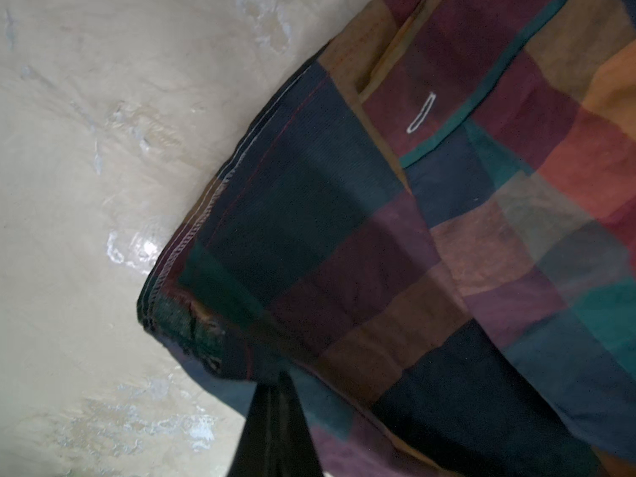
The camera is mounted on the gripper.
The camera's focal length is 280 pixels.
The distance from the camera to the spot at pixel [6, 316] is 0.152 metres.
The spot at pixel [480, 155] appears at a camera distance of 0.151 metres.
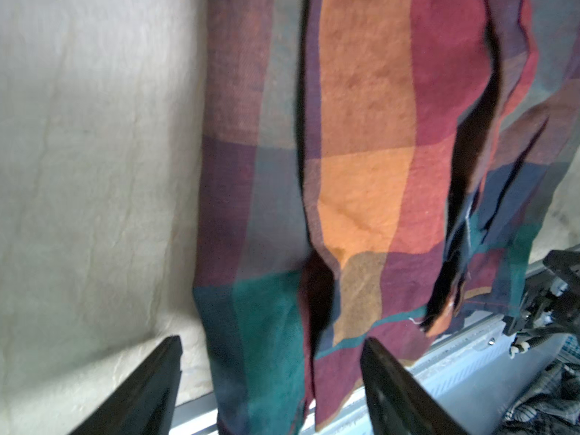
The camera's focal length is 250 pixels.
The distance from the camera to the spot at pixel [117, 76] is 0.067 metres.
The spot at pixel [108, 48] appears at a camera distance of 0.064 metres.
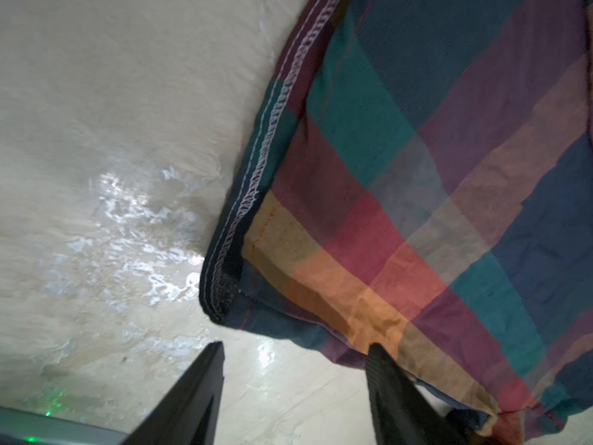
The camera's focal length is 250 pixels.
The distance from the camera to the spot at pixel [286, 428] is 0.203 metres.
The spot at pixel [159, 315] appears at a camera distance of 0.131 metres.
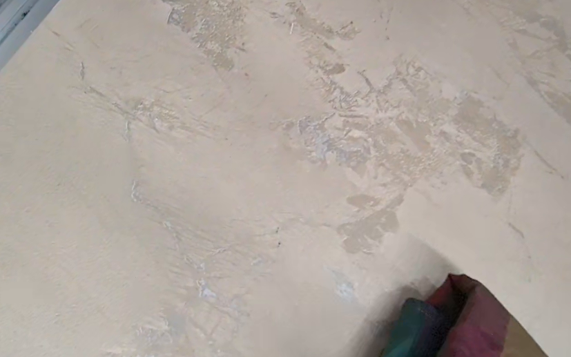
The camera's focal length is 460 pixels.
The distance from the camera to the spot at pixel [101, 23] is 0.384 metres.
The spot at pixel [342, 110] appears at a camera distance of 0.450 metres.
